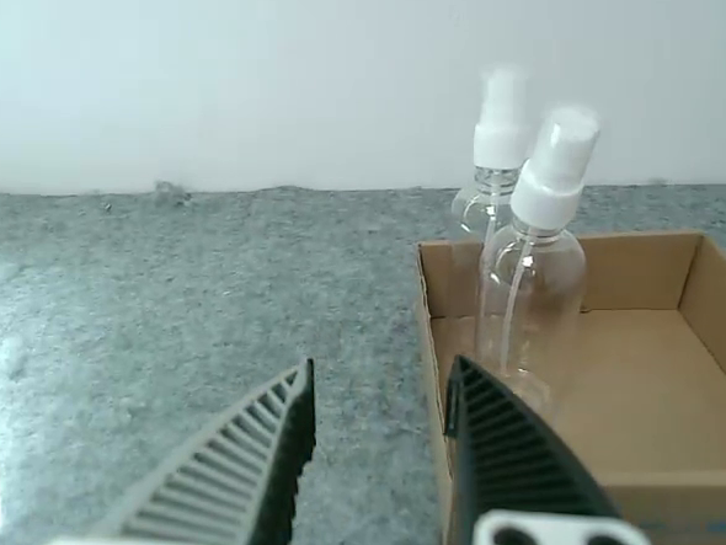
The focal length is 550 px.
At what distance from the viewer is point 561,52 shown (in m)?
0.409

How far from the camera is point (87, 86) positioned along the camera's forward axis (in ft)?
1.469

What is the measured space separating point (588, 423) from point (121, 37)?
0.414 meters

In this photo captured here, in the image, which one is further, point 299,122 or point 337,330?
point 299,122

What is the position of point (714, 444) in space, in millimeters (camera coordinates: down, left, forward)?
(78, -159, 248)

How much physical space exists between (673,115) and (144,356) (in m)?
0.418

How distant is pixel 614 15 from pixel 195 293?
0.349 m

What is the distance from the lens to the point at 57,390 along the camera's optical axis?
0.997 feet

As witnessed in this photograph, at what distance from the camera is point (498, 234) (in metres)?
0.225

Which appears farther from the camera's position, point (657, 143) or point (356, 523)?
point (657, 143)

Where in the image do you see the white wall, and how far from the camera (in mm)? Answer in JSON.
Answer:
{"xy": [229, 80], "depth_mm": 438}

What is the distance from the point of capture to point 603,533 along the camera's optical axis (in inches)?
2.69

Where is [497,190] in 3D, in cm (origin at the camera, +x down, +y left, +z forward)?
(-3.6, -5.9, 24.3)

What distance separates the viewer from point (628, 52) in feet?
1.332

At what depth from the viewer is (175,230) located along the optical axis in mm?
440

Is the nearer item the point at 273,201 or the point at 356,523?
the point at 356,523

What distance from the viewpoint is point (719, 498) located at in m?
0.178

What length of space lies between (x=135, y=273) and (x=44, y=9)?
21.1cm
